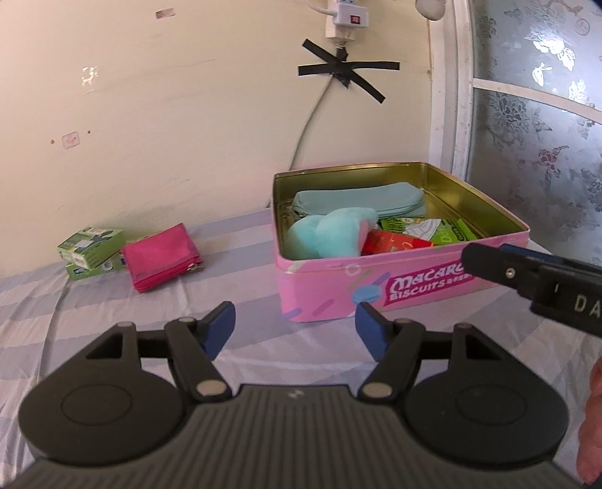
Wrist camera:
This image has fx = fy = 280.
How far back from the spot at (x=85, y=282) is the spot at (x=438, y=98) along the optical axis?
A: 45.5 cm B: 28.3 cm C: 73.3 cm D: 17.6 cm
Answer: D
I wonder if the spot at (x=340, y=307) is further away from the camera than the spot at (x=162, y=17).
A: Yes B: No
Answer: B
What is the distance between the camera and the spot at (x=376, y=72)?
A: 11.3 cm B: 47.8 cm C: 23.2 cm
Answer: B
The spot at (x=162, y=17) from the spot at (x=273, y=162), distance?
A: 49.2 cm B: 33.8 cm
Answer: B
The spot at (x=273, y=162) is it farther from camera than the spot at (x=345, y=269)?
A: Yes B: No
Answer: A
